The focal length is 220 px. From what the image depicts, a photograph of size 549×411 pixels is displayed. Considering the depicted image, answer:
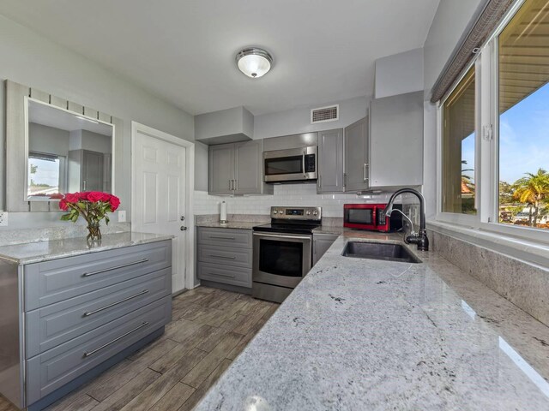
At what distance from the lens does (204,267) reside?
309 centimetres

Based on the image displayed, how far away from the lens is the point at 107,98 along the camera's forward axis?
6.98ft

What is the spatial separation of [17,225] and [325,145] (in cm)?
285

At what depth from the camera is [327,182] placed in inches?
107

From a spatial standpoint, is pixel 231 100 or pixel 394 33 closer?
pixel 394 33

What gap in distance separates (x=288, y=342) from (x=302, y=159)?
2.53m

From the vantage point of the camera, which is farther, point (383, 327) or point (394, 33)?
point (394, 33)

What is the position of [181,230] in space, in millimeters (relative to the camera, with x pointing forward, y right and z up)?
(3027, -1268, -345)

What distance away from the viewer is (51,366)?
4.17 ft

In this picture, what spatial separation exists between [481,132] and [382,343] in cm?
120

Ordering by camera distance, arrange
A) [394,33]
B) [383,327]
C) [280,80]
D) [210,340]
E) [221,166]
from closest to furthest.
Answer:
[383,327] → [394,33] → [210,340] → [280,80] → [221,166]

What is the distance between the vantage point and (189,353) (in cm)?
178

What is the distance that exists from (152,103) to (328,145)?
2142 mm

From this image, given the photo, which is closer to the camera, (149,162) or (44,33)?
(44,33)

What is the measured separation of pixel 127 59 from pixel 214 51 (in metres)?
0.81

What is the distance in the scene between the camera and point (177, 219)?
2.99 meters

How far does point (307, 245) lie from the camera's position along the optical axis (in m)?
2.48

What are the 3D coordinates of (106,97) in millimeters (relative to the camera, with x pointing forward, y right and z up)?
(2119, -1599, 1035)

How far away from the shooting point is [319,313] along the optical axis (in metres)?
0.60

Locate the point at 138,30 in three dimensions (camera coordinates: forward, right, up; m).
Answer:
(1.65, -1.01, 1.31)

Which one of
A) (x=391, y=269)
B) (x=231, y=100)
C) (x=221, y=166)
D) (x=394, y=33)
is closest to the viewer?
(x=391, y=269)

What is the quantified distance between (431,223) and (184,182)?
286 centimetres

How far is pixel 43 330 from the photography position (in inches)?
48.9
